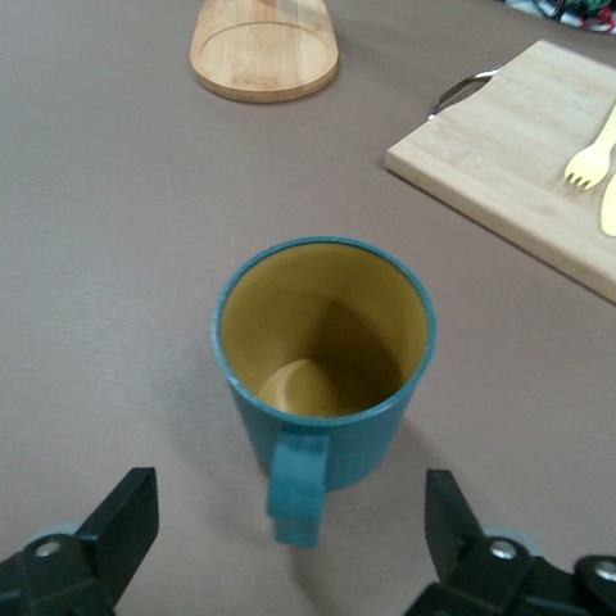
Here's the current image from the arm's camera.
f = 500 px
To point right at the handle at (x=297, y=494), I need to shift 0.2cm to the right and 0.3cm up.
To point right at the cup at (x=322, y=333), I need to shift 1.0cm to the right and 4.3cm up.
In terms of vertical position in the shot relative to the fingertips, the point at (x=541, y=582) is further down.
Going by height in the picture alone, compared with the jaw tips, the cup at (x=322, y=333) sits higher.
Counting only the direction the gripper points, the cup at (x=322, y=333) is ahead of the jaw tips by 10.3cm.
